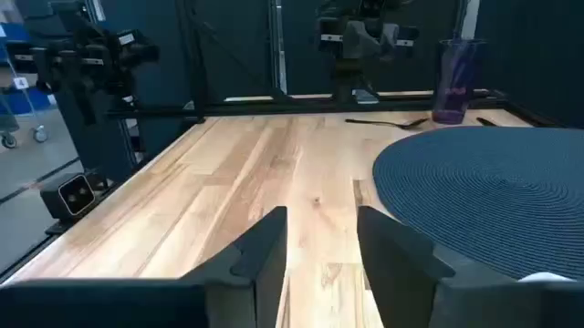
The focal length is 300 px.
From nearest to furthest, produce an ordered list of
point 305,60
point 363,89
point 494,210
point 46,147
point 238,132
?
point 494,210, point 238,132, point 363,89, point 305,60, point 46,147

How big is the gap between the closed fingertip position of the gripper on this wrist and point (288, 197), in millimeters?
299

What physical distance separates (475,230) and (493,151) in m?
0.22

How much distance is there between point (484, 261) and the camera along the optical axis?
0.28 meters

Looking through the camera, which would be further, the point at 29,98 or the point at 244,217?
the point at 29,98

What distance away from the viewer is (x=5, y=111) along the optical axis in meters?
2.88

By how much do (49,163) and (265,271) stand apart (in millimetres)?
3172

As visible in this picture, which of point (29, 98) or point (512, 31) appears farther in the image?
point (29, 98)

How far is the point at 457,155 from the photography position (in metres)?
0.48

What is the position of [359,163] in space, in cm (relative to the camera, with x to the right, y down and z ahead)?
(10.6, -0.4, 48.2)

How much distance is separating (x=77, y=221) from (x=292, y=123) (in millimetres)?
440

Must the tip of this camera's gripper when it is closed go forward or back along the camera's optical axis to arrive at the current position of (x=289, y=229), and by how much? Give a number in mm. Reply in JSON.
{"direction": "forward", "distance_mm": 238}

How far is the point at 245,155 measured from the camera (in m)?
0.54

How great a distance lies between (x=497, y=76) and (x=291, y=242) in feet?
4.27

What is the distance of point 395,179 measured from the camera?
1.396 feet

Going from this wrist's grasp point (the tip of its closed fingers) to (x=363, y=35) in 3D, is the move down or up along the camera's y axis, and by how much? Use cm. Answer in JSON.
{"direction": "up", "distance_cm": 23.7}

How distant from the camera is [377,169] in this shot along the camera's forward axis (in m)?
0.45

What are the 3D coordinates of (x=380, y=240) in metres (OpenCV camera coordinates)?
(0.024, 0.021, 0.084)

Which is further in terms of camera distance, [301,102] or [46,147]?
[46,147]

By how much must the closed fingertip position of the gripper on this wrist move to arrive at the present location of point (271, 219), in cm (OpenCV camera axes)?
(-1.7, -0.2, -1.8)

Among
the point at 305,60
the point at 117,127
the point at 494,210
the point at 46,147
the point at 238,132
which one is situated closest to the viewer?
the point at 494,210

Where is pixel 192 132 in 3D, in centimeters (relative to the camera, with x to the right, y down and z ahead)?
(-23.0, -7.6, 67.0)

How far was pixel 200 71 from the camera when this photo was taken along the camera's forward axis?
717 millimetres

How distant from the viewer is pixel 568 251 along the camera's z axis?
28.4cm

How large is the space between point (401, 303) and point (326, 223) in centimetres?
28.1

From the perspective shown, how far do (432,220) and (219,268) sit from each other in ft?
1.09

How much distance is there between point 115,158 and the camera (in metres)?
1.98
